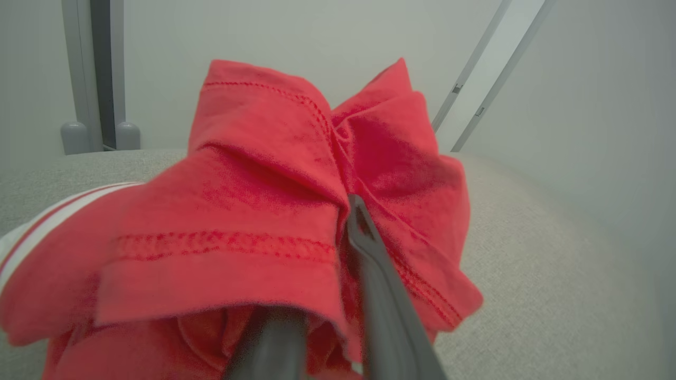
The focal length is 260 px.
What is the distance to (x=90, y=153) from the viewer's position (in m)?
0.258

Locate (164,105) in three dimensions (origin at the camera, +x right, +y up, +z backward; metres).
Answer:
(-0.342, 0.163, -0.506)

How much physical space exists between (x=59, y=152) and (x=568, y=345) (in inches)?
30.59

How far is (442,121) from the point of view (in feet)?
3.721

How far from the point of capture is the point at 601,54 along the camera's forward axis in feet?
2.205

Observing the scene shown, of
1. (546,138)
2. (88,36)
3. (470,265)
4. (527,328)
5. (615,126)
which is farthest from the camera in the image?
(546,138)

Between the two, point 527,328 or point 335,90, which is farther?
point 335,90

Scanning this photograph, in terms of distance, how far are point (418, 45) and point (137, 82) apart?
2.417 feet

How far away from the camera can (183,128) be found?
55.3cm

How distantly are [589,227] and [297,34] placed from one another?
0.746m

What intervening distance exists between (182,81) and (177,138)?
127mm

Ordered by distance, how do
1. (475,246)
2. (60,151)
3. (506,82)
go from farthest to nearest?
(506,82) > (60,151) > (475,246)

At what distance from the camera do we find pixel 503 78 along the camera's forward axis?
3.044 ft

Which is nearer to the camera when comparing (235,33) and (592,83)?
(235,33)

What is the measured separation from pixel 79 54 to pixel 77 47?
1.0 cm

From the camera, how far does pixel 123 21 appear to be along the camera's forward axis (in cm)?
39.4

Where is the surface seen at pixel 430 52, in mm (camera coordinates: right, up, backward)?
(307, 440, -831)

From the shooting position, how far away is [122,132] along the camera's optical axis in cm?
48.5

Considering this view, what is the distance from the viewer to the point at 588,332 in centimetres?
24.2

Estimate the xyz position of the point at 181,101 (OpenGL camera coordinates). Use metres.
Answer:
(-0.314, 0.176, -0.518)

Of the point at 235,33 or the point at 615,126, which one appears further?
the point at 615,126

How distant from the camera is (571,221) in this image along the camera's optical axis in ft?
1.648

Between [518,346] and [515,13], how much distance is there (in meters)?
1.110
